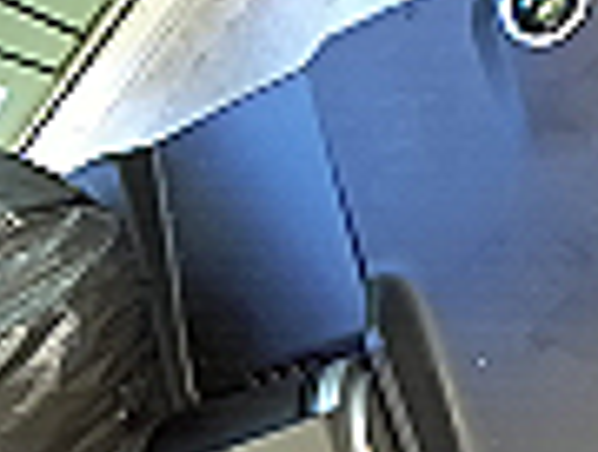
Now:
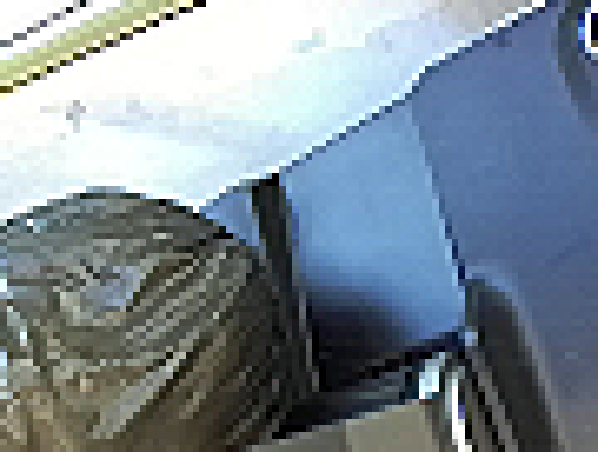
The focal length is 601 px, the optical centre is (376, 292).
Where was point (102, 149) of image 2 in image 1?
out of view
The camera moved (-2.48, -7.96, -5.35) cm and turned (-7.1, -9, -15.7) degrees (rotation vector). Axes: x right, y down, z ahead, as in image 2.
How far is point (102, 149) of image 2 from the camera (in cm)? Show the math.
In image 1: out of view, so can't triangulate
Estimated depth ≈ 108.6 cm
